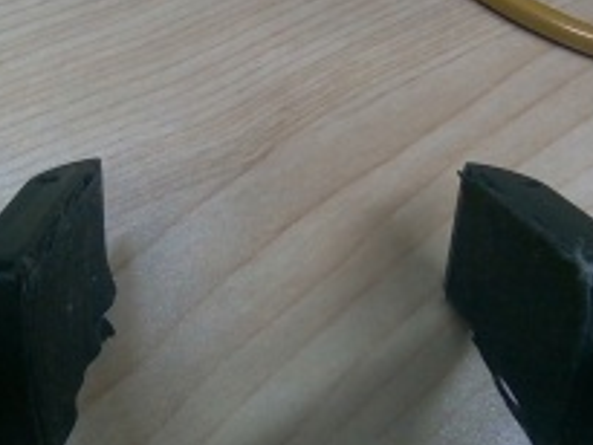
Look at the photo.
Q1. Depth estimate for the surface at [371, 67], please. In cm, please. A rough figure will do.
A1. 13 centimetres.

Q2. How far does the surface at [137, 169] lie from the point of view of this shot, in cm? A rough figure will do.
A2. 12 centimetres.

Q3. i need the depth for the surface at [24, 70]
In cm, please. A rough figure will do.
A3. 12 centimetres.

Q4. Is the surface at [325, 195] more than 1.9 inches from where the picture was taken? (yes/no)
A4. Yes.

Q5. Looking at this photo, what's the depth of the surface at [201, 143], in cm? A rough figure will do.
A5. 12 centimetres.

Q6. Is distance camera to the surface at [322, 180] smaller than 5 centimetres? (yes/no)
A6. No.

